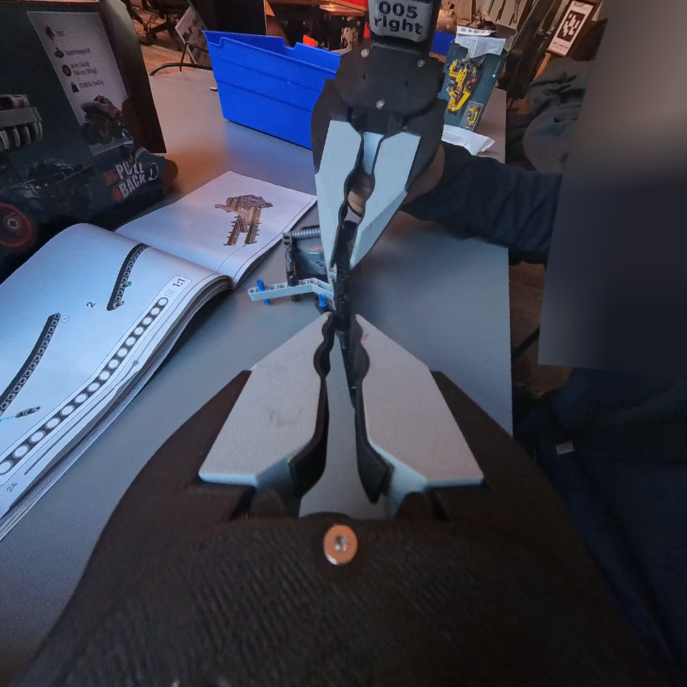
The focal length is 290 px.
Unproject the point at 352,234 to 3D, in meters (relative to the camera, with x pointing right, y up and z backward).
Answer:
(0.007, 0.083, -0.219)

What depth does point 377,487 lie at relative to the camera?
0.07 meters

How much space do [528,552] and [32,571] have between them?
0.19 meters

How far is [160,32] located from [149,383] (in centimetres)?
561.4

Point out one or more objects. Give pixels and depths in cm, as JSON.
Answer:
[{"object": "table", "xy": [427, 316], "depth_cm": 26.6}, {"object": "bin", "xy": [267, 93], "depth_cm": 43.9}, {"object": "open booklet", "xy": [111, 316], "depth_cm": 19.1}, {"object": "lego assembly", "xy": [297, 271], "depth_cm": 23.3}]

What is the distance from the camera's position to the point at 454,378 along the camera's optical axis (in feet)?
0.74

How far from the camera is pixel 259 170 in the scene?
0.40 m

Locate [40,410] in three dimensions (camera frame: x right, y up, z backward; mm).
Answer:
(-166, -37, -158)

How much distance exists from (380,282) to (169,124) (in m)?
0.45

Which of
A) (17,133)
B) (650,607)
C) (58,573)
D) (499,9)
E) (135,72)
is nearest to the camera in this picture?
(58,573)

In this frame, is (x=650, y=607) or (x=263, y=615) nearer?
(x=263, y=615)

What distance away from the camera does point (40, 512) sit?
13.5cm

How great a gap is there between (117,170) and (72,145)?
3.9 cm

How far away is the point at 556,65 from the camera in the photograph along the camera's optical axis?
0.93 m

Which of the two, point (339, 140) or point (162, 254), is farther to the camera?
point (162, 254)

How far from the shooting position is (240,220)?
311mm

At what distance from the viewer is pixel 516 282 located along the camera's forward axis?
67.82 inches

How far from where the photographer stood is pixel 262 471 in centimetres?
6.5
